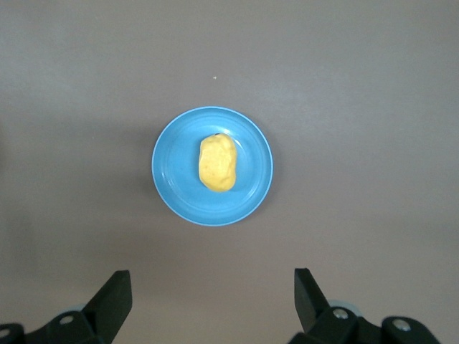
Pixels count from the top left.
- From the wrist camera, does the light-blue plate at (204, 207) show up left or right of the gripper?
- Left.
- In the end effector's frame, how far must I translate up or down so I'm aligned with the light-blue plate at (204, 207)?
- 3.5 cm down.
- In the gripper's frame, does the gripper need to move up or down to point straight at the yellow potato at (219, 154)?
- Up.
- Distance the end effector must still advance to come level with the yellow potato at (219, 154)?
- 26.3 cm.
